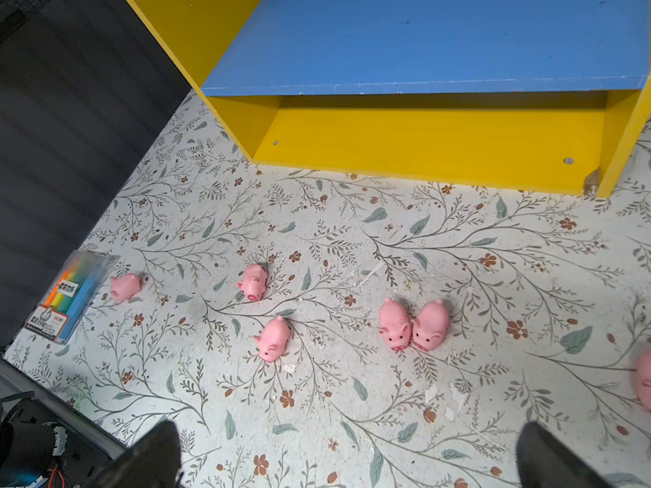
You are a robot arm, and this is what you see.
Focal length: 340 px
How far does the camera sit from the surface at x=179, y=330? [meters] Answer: 0.481 m
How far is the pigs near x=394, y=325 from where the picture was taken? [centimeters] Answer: 34.4 cm
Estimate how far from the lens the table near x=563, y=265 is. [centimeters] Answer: 33.0 cm
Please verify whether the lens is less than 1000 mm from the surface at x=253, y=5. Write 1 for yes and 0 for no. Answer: 1
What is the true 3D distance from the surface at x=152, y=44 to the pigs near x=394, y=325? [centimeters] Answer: 82.7 cm
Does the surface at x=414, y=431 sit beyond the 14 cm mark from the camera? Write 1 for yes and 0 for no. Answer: 1
